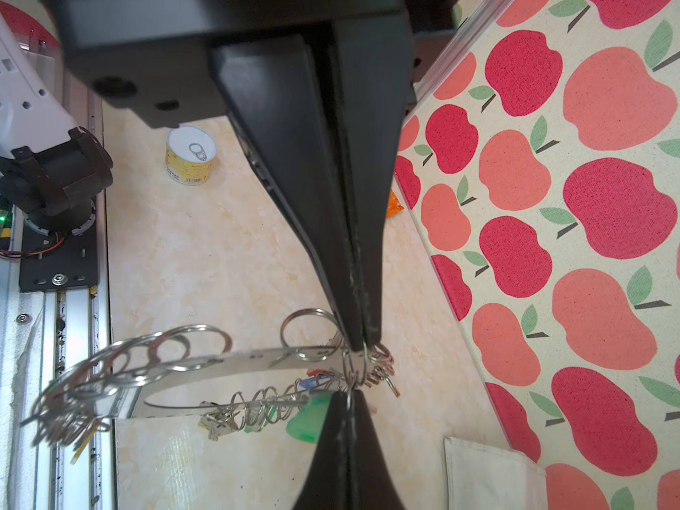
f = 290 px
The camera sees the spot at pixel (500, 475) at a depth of 51.3 centimeters.
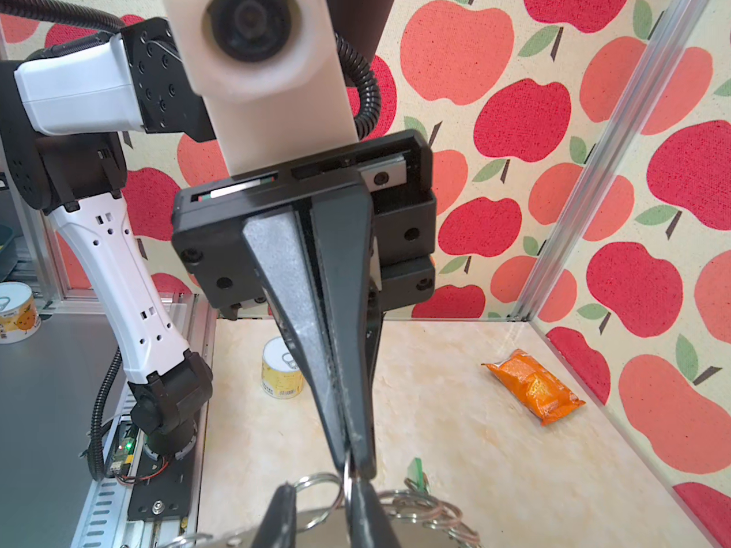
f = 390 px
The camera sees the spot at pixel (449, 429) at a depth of 64.6 centimeters.
